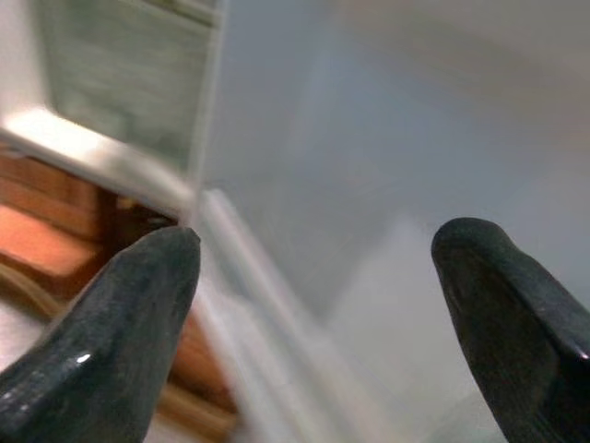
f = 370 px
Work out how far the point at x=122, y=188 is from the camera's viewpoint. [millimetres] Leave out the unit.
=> 574
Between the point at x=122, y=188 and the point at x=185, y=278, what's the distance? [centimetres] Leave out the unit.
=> 54.3
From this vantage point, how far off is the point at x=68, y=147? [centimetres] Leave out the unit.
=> 59.3
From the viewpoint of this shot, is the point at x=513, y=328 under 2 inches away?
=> No
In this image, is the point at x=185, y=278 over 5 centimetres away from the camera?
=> Yes
